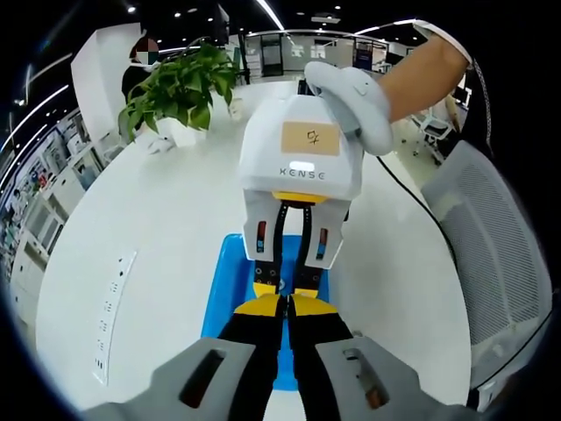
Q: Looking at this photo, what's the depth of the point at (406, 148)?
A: about 74.7 in
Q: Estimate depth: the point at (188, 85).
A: about 12.5 in
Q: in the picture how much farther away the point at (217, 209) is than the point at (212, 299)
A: about 6.2 in
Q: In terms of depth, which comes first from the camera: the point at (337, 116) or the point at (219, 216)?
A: the point at (337, 116)
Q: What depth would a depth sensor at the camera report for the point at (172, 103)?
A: about 13.7 in
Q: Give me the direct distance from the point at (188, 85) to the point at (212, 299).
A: about 17.3 in
